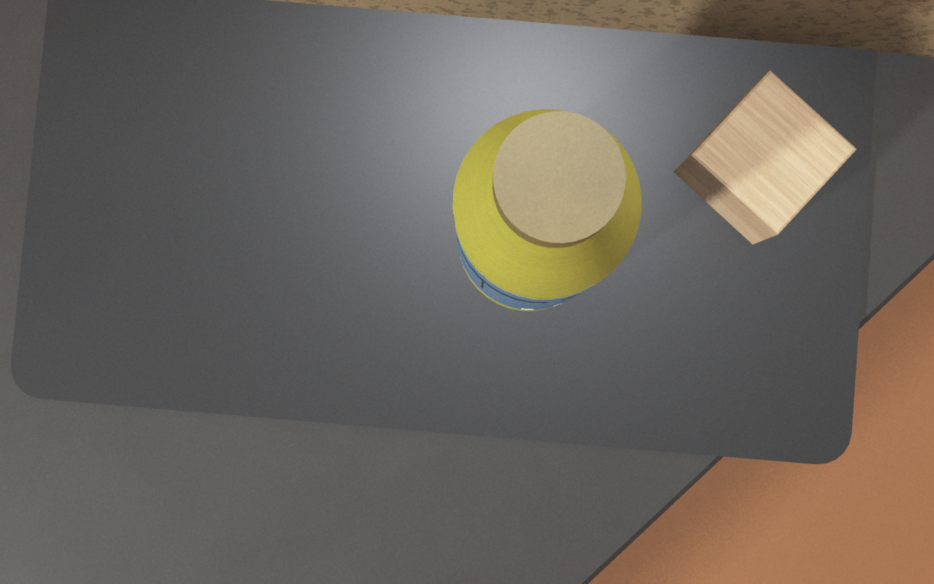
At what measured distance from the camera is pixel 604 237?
30.4 centimetres

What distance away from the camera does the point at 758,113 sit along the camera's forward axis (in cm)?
39.5

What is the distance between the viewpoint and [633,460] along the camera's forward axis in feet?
1.411

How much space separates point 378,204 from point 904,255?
0.186 meters

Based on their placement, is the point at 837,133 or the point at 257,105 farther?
the point at 257,105

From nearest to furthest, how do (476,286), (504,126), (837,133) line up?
(504,126) < (837,133) < (476,286)

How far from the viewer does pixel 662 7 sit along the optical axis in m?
0.405

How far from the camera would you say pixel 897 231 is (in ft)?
1.422

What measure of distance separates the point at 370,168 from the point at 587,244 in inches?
5.93

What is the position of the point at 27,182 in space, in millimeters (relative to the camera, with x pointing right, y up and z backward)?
(-156, 39, -436)

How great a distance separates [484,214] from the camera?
305 mm

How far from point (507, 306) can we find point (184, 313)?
113 mm

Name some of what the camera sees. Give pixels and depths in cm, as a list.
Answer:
- bottle [544,208]: 27.7 cm

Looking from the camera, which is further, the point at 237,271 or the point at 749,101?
the point at 237,271

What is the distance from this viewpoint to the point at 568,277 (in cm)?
31.3

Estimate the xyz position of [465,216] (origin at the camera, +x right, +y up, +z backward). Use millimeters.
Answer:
(0, 19, -316)

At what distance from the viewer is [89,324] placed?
431 millimetres

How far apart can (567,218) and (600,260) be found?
39 millimetres
